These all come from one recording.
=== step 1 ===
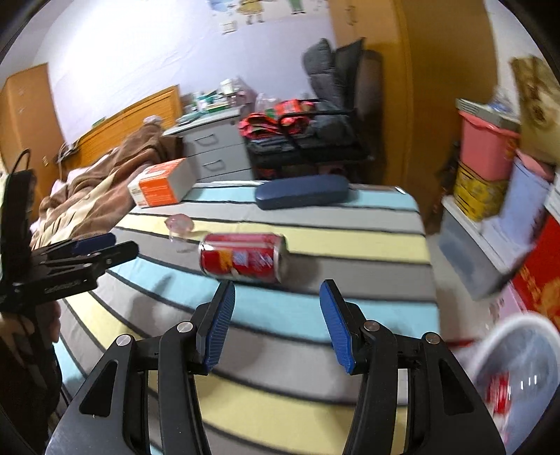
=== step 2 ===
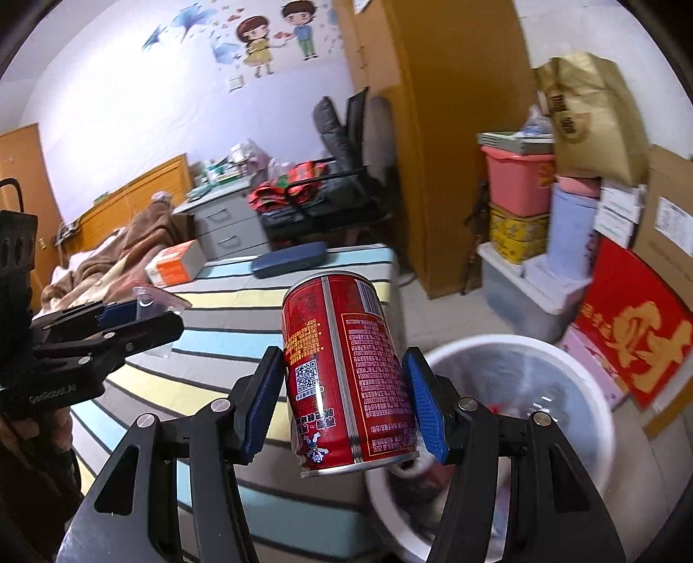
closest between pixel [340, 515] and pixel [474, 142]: Pixel [340, 515].
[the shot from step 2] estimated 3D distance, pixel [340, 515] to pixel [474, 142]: 95.1 cm.
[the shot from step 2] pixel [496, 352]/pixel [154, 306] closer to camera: Pixel [154, 306].
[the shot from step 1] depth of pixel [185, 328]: 7.3 cm.
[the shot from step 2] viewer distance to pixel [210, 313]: 41.7 cm.
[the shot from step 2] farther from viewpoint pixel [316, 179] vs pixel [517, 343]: Pixel [316, 179].
